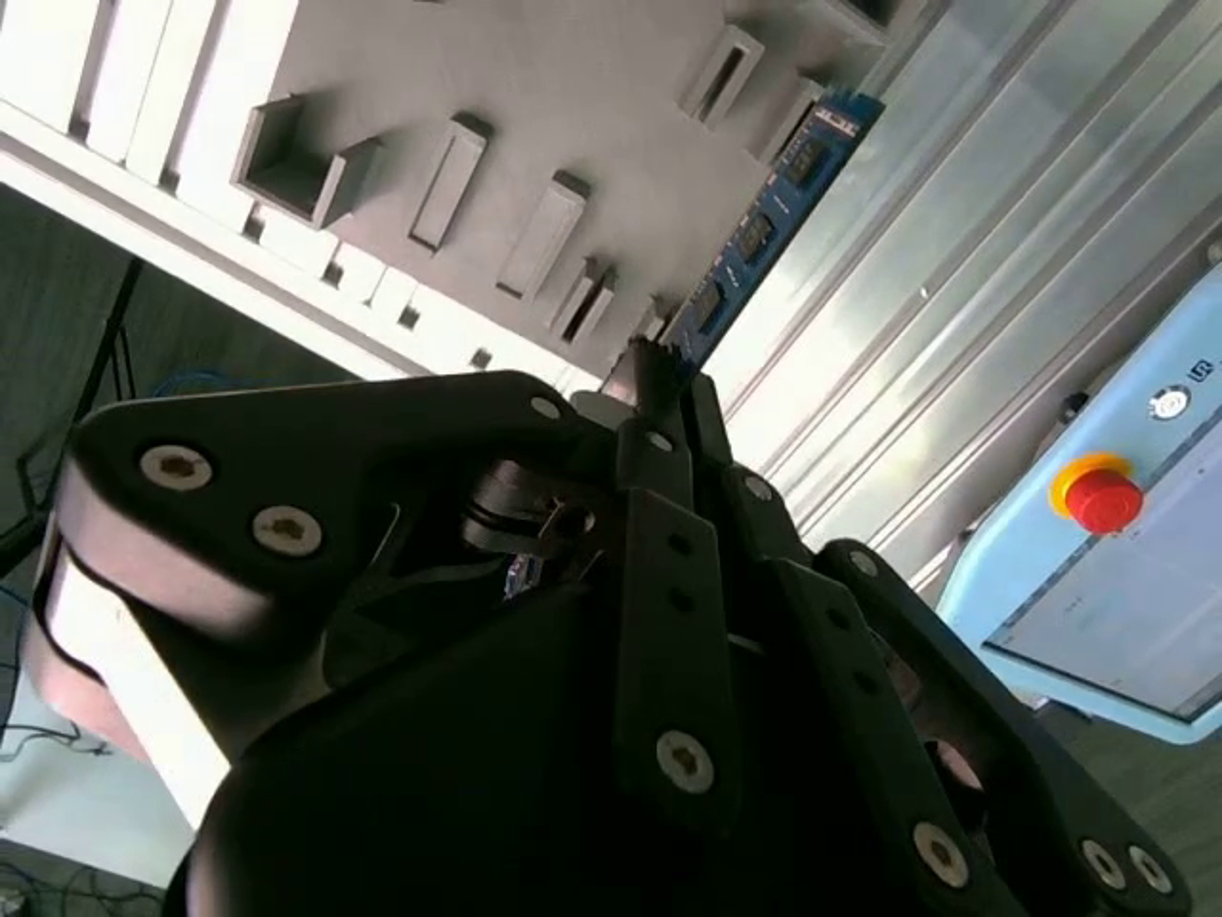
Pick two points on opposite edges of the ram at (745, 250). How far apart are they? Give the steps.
Actual span ≈ 6.1 cm
Edge pixels: (678, 347), (856, 94)
Apparent span = √((856 - 678)² + (347 - 94)²) = 309 px
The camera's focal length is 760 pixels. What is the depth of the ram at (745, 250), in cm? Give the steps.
Depth = focal length × actual span / apparent span = 760 × 6.1 / 309 = 15.0 cm
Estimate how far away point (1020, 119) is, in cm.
31.4
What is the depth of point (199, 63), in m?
0.311
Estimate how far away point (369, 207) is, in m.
0.333
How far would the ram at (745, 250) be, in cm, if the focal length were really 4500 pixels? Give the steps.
Depth = focal length × actual span / apparent span = 4500 × 6.1 / 309 = 88.8 cm
